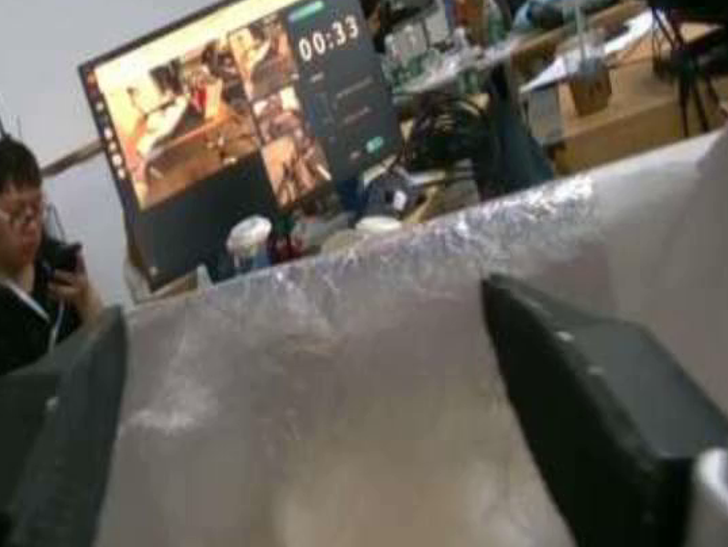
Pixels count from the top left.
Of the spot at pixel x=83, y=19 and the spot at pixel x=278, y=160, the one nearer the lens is the spot at pixel x=278, y=160.
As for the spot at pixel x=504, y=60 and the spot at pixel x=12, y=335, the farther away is the spot at pixel x=504, y=60.
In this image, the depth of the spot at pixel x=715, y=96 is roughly 1.30 meters.
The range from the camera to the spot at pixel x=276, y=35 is 1.29 meters.
